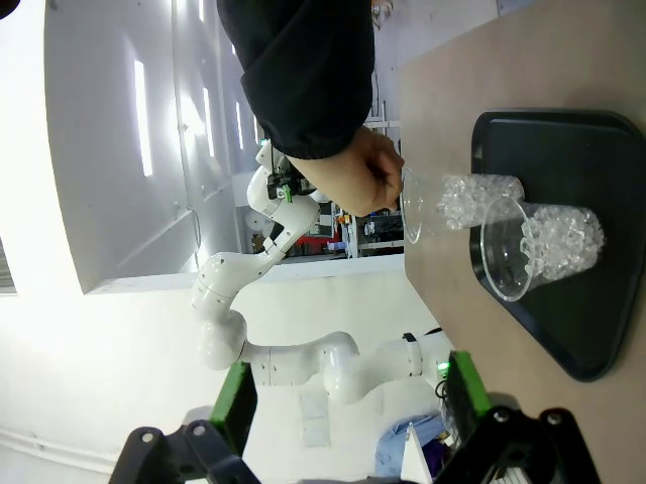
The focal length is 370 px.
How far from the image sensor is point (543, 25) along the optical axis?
315 mm

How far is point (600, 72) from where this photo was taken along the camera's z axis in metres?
0.25

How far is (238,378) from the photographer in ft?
0.46

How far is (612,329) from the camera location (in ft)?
0.92

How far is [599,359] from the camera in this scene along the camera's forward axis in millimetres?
300

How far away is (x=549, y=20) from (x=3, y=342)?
87.28 inches

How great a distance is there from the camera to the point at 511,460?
0.284 ft

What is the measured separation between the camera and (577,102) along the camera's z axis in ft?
0.98

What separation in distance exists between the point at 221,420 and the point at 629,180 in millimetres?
362

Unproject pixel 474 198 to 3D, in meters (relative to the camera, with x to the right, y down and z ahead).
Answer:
(0.182, -0.064, 0.394)

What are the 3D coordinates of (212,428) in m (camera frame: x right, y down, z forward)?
(-0.033, 0.055, 0.104)

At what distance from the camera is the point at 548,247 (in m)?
0.27

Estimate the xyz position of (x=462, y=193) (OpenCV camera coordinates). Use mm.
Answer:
(169, -70, 400)

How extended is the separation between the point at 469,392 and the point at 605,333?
0.31m

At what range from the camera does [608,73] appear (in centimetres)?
23.4

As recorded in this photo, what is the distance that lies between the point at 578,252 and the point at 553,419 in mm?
237
